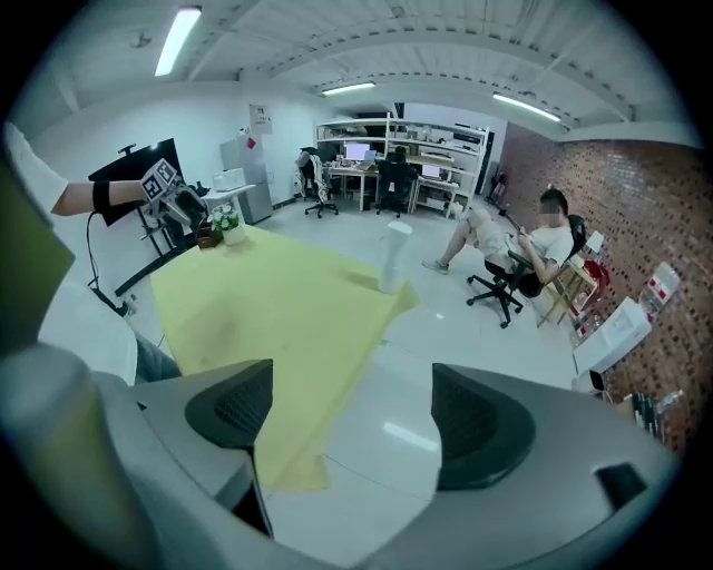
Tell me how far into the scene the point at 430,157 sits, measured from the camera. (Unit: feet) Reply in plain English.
Measured from the camera, the point at 430,157 is 9.0ft away.
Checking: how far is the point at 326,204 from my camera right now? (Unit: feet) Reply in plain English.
The point at 326,204 is at a depth of 10.3ft.
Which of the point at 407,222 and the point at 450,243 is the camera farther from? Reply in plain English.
Comparing the point at 450,243 and the point at 407,222, the more distant object is the point at 407,222.
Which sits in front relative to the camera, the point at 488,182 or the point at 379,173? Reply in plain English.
In the comparison between the point at 488,182 and the point at 379,173, the closer to the camera is the point at 379,173.
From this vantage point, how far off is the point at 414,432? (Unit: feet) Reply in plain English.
The scene depth at the point at 414,432 is 2.4ft.
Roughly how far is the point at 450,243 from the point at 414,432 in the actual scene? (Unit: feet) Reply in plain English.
The segment joining the point at 450,243 and the point at 414,432 has a length of 5.4ft.
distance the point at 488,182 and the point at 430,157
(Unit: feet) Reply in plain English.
The point at 488,182 and the point at 430,157 are 19.1ft apart.
